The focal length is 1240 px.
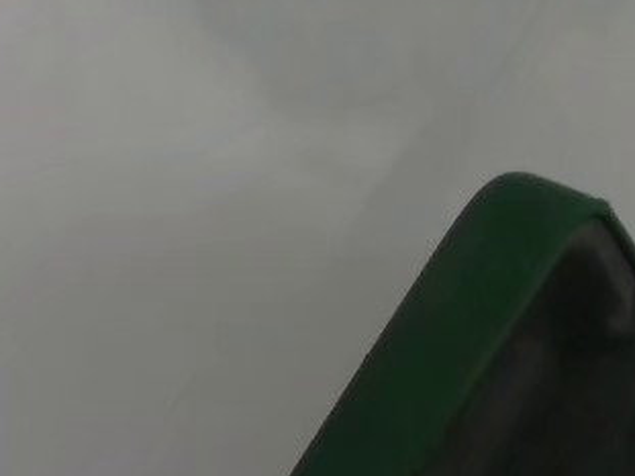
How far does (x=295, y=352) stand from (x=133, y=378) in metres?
0.035

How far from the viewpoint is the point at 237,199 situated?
0.263m

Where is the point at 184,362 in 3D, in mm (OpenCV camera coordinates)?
(-27, 26, 256)

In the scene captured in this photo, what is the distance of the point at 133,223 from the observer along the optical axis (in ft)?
0.878

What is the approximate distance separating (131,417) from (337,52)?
0.288ft

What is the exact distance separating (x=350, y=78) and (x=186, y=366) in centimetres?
6.9

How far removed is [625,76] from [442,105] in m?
0.034

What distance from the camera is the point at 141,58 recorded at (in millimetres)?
278

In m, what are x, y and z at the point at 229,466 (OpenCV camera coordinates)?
(-0.017, 0.046, 0.248)

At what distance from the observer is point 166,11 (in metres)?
0.279

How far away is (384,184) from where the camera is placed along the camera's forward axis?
256 mm

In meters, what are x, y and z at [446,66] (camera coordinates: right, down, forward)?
(0.025, -0.034, 0.260)

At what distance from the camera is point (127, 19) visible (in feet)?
0.924

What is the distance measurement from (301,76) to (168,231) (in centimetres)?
4.3

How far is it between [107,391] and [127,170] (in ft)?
0.161

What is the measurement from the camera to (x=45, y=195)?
0.901 feet

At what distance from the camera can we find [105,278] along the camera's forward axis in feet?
0.872

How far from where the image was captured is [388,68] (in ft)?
0.862
